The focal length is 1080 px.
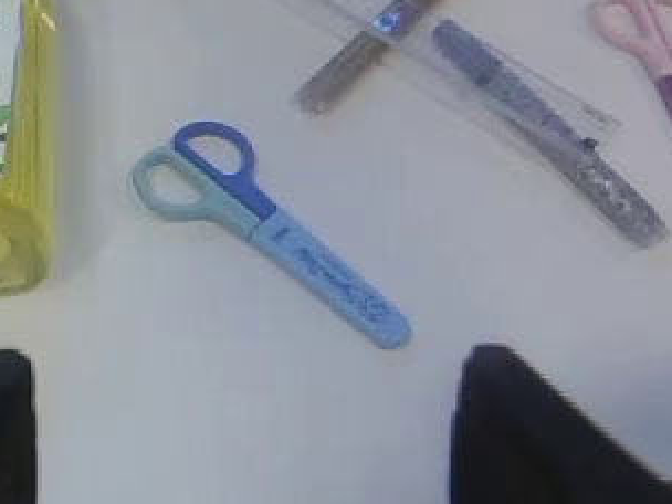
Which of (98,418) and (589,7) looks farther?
(589,7)

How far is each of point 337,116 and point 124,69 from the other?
9.3cm

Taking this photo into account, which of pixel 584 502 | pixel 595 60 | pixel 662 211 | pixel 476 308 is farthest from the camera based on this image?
pixel 595 60

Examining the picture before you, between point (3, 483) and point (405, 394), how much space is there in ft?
0.97

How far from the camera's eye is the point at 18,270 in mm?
375

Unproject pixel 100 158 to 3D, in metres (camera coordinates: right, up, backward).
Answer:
(-0.094, 0.037, -0.427)

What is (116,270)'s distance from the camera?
401mm

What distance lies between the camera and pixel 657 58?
503 mm

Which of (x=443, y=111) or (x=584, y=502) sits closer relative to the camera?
(x=584, y=502)

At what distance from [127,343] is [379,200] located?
0.386 ft

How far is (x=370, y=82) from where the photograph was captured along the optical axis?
47.1 centimetres

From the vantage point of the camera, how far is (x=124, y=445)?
366 mm

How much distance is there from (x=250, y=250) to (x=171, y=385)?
2.49 inches

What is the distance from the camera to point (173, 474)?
0.36 meters

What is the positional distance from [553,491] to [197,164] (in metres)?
0.34

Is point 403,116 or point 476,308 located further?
point 403,116

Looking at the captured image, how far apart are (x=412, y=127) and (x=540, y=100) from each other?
0.06 meters

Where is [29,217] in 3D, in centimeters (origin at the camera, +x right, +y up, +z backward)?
(-10.1, 1.1, -35.2)

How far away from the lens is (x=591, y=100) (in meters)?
0.49

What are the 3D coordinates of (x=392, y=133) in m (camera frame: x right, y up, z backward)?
(0.024, 0.050, -0.458)

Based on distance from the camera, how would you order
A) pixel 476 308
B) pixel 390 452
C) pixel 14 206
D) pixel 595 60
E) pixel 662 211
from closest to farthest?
pixel 14 206 < pixel 390 452 < pixel 476 308 < pixel 662 211 < pixel 595 60

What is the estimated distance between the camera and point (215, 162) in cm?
43.4

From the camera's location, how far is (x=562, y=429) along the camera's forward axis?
0.10 m
